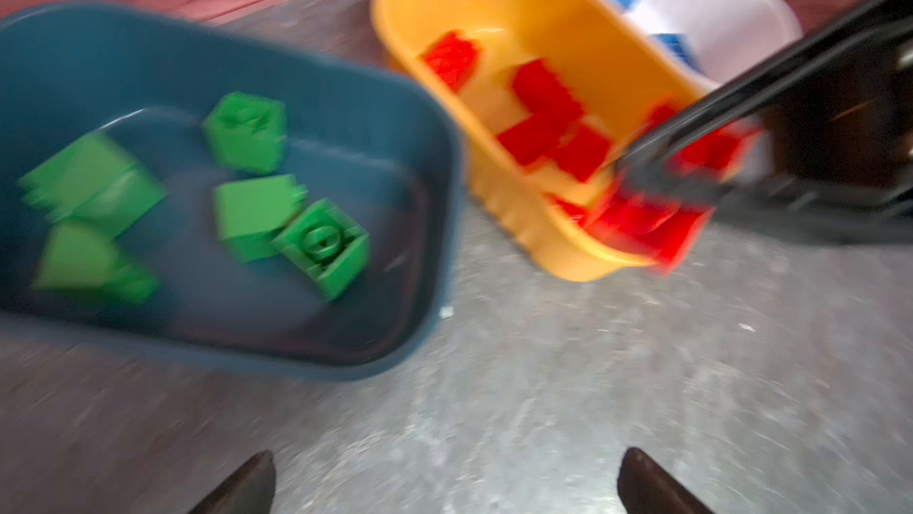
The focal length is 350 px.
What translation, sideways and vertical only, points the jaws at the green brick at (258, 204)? 10.2 cm left; 3.1 cm up
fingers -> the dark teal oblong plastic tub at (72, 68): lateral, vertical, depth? 20.8 cm left; 9.5 cm up; 16.5 cm forward
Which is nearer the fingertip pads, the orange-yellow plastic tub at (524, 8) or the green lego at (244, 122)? the green lego
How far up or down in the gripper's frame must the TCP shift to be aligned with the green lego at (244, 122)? 6.7 cm up
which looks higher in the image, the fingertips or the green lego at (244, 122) the green lego at (244, 122)
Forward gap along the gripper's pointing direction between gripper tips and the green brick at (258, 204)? roughly 13.0 cm
